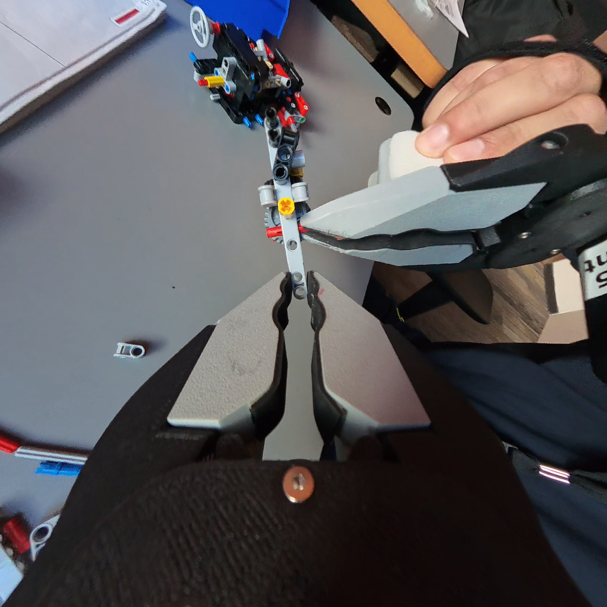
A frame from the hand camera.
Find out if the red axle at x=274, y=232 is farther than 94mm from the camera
Yes
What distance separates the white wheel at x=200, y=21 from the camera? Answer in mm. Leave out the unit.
207
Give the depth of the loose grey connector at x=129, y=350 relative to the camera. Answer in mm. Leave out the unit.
162
